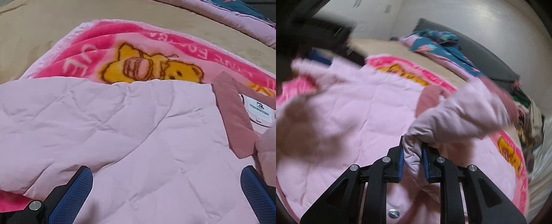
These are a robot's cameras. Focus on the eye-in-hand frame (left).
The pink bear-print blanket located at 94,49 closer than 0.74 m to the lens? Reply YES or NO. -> YES
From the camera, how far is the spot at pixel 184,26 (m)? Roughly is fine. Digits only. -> 0.67
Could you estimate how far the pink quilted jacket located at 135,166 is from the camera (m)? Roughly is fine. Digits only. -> 0.19
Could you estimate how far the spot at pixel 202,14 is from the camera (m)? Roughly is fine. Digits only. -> 0.88
